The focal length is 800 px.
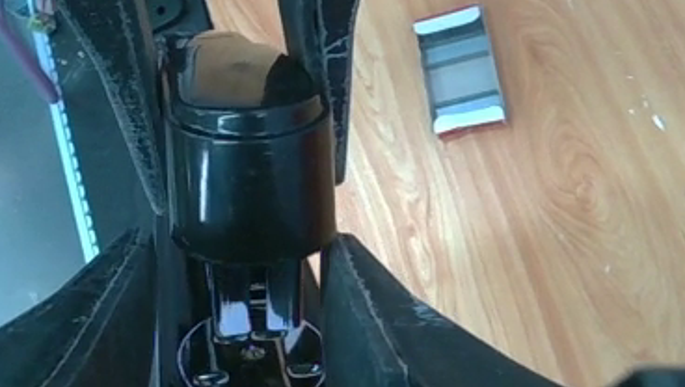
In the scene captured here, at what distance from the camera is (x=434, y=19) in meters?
0.455

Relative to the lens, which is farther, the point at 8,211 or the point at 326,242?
the point at 8,211

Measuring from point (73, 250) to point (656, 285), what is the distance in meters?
0.345

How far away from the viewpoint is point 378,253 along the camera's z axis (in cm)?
45.9

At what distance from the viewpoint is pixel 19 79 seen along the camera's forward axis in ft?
1.799

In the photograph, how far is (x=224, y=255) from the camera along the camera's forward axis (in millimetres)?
125

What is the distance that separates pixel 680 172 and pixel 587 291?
7.5 centimetres

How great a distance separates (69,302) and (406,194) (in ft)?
1.198

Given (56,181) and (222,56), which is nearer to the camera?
(222,56)

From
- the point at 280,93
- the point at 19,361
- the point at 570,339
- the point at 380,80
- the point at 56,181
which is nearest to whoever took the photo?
the point at 19,361

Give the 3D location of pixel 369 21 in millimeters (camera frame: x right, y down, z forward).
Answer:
(15, -103, 479)

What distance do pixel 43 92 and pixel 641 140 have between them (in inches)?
14.91

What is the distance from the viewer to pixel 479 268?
1.449ft

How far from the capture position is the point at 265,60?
0.143 m

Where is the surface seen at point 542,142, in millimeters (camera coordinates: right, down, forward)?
(104, -28, 441)

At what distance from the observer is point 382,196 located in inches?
18.20

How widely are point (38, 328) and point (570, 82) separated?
38.9 cm

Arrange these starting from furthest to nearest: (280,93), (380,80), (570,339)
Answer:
(380,80) → (570,339) → (280,93)

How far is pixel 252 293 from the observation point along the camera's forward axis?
0.132m

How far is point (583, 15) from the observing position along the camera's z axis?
1.454 feet

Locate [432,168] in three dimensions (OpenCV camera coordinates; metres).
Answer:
(0.048, -0.015, 0.456)

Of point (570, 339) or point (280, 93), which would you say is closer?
point (280, 93)

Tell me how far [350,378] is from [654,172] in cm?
35.7
